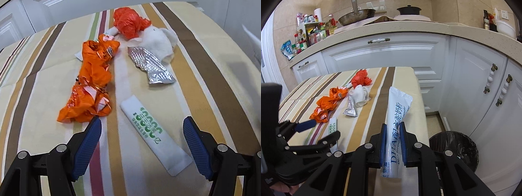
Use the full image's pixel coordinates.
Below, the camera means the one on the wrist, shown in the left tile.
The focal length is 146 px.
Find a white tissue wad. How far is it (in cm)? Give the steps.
Pixel: (159, 43)
Endpoints: (141, 39), (173, 48)
Size in the image = √((173 − 141)² + (48 − 39)²) = 33 px
Physical size ≈ 4.3 cm
Depth = focal length × physical size ÷ size in the image = 146 × 4.3 ÷ 33 = 19.0 cm
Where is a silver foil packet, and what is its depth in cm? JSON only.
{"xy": [152, 69], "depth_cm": 17.0}
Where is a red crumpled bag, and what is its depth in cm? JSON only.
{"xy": [129, 23], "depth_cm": 21.5}
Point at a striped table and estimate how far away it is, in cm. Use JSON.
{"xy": [213, 76], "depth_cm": 17.0}
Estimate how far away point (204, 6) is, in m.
0.56
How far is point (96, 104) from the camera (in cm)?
13.7
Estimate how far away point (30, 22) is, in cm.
39.7
